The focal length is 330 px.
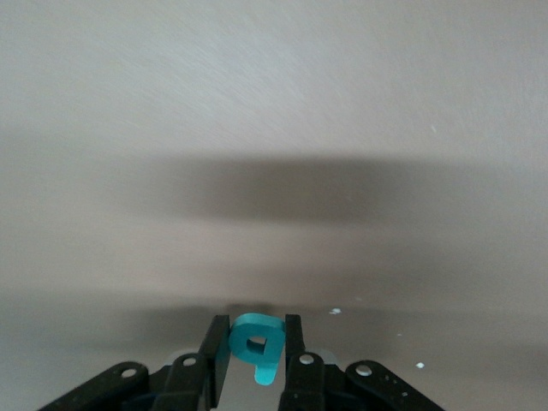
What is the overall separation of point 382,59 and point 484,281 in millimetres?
122

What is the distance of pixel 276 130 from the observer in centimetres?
15.3

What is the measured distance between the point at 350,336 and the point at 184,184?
0.12m

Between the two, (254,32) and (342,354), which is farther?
(342,354)

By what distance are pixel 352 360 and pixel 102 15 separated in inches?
8.18

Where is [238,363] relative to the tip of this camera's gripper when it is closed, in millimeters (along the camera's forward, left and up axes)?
(18, 11, -23)

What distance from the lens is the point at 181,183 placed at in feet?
0.52

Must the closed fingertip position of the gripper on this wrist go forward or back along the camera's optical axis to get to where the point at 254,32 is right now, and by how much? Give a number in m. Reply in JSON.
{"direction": "back", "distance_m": 0.021}

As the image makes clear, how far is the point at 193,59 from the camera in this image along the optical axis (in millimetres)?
146

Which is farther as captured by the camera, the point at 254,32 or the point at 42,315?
the point at 42,315

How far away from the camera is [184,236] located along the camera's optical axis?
0.17m

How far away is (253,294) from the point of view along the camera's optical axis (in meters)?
0.17

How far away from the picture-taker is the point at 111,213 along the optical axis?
0.534 ft

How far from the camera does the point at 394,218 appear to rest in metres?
0.16

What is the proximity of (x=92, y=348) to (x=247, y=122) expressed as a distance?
0.15 metres

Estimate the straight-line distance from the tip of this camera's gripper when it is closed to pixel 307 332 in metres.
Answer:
0.03

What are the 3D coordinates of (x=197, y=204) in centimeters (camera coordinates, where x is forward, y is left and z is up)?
(16.1, 3.9, 0.2)

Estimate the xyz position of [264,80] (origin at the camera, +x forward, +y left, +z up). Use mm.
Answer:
(148, 6, 58)

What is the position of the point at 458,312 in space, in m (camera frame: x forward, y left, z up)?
(0.174, -0.096, -0.054)

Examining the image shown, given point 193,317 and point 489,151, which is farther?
point 193,317

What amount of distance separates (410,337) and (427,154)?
0.320 ft

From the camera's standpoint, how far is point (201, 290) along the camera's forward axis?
172 millimetres

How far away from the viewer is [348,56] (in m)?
0.15

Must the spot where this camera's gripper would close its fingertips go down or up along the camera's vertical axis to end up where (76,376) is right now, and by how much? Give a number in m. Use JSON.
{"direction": "down", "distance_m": 0.031}

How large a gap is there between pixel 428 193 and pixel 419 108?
4.1cm
